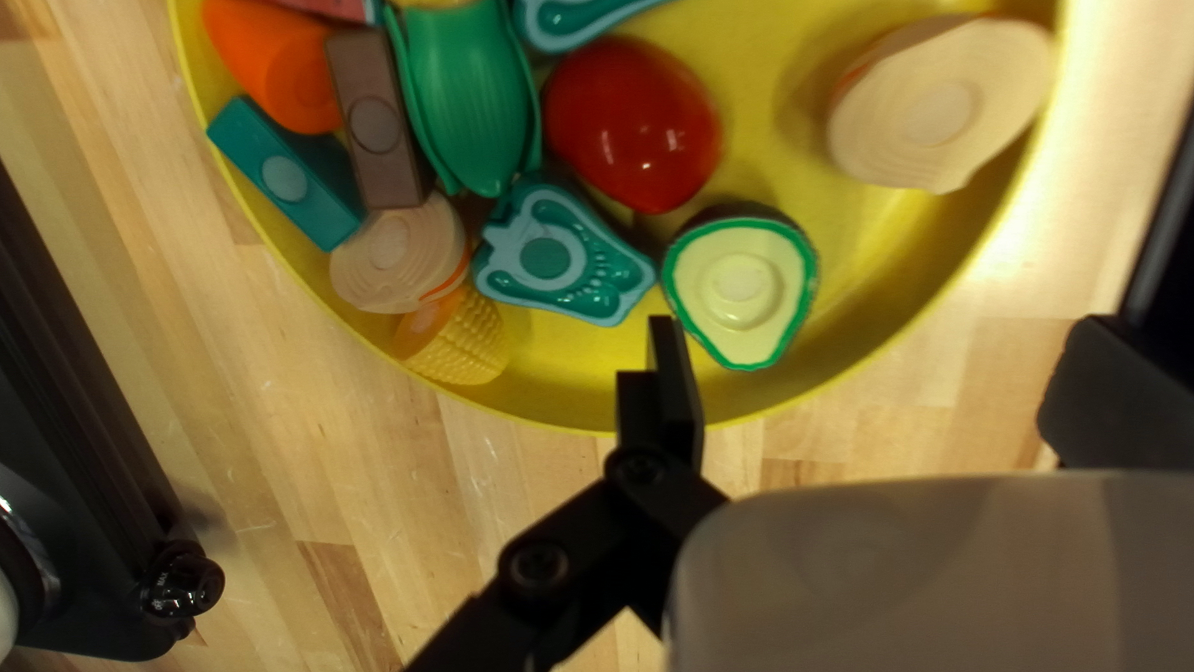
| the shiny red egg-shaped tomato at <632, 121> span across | 5.6 cm |
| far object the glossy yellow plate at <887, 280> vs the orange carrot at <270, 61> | the glossy yellow plate |
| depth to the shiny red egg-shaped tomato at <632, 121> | 18.9 cm |
